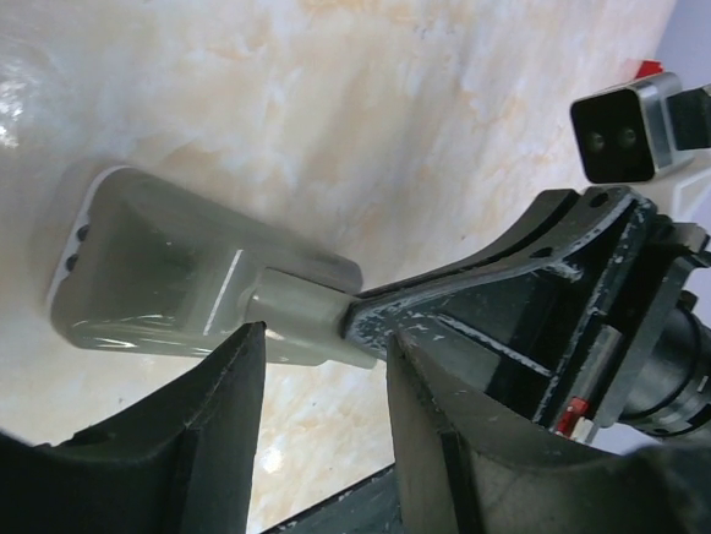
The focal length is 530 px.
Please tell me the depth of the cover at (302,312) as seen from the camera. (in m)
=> about 0.182 m
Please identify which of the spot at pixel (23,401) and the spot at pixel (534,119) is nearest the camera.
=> the spot at pixel (23,401)
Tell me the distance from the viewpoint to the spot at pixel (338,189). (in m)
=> about 0.228 m
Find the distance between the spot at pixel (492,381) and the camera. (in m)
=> about 0.207 m
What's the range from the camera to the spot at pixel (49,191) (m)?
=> about 0.126 m
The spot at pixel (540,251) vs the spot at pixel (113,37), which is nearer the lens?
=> the spot at pixel (113,37)
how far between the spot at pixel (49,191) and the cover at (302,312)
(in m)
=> about 0.087 m
